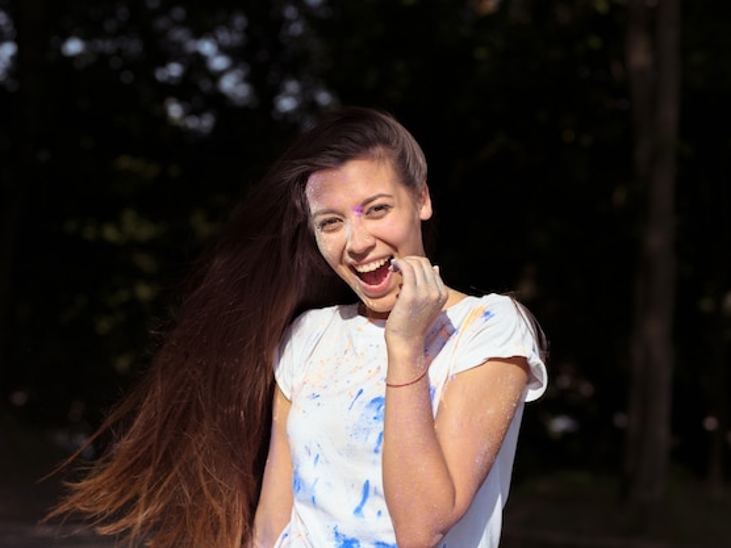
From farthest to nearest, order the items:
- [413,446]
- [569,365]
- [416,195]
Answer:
1. [569,365]
2. [416,195]
3. [413,446]

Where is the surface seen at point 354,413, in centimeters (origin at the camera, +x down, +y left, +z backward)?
(26, 2, -256)

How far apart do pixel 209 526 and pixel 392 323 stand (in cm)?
76

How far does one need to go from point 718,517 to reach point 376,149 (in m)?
12.9

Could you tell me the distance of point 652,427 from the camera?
14.1 m

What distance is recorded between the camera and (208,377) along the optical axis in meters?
2.93

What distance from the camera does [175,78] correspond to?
72.1 ft

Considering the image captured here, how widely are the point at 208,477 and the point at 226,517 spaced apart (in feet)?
0.33

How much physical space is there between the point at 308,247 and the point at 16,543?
982 cm

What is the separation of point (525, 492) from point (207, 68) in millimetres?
8916

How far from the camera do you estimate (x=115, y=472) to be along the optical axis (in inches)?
116

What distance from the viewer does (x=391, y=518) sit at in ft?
7.83

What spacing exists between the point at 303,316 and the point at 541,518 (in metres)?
12.6

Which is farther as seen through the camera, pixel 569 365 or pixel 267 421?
pixel 569 365

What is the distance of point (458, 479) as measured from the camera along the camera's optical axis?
230 centimetres

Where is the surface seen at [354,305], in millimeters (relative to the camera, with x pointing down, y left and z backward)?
(66, 23, -2877)

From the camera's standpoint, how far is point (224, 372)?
2.91 m

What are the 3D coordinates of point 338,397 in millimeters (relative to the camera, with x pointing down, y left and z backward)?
(236, 51, -2613)

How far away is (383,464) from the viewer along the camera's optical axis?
91.6 inches

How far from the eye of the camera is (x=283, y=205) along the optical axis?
2966 millimetres

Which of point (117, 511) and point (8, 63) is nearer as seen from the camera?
point (117, 511)

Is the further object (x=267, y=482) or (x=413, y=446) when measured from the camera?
(x=267, y=482)

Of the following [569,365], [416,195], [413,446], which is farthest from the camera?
[569,365]
